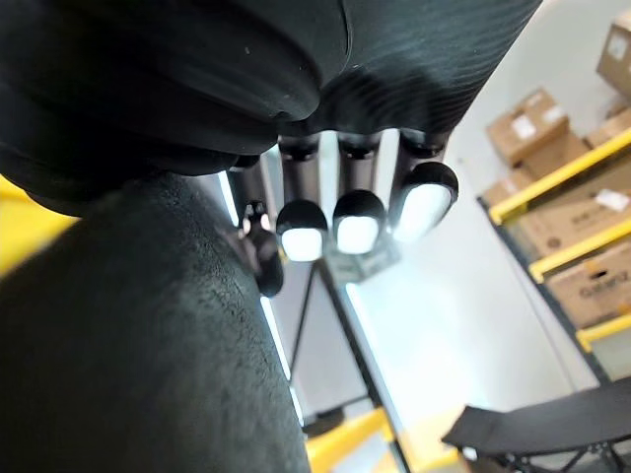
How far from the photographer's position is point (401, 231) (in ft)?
0.401

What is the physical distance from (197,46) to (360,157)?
0.079m

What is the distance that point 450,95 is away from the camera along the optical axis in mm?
81

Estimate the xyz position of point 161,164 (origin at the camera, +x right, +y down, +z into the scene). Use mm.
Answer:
(-32, -18, 65)

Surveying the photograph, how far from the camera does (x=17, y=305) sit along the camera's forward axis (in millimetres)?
53

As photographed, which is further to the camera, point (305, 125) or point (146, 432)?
point (305, 125)

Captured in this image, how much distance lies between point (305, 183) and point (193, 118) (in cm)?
6.7

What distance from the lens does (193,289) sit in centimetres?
5.8

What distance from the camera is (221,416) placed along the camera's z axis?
5.4cm

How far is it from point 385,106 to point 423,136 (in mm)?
22

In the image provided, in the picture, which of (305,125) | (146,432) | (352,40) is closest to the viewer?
(146,432)

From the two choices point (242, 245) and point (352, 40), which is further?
point (242, 245)

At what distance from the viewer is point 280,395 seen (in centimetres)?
7.2

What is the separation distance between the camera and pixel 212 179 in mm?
113

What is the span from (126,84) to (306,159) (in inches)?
2.93

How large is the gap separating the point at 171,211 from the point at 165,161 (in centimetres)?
1.1

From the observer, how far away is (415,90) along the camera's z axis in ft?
0.255

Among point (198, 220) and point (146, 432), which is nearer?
point (146, 432)

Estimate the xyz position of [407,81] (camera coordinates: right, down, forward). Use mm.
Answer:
(24, -42, 75)

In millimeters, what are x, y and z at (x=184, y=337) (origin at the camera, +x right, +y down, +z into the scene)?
(-21, 15, 51)

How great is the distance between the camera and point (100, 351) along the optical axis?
43 mm

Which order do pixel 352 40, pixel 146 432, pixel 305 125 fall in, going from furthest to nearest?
pixel 305 125 > pixel 352 40 > pixel 146 432
